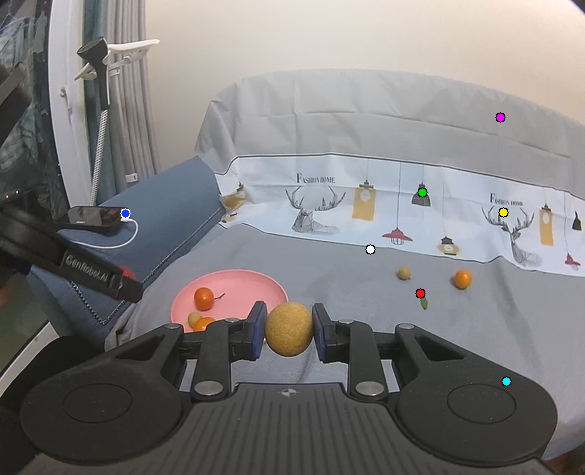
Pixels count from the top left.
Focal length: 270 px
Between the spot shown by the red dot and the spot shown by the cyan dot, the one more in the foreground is the spot shown by the cyan dot.
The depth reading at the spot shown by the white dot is 63 cm.
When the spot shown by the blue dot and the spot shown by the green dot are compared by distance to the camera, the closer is the spot shown by the blue dot.
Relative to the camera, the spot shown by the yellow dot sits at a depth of 64 cm.
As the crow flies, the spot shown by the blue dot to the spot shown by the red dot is 58 cm.
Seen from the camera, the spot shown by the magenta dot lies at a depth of 59 cm.
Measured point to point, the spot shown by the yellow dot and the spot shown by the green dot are 28 cm apart.
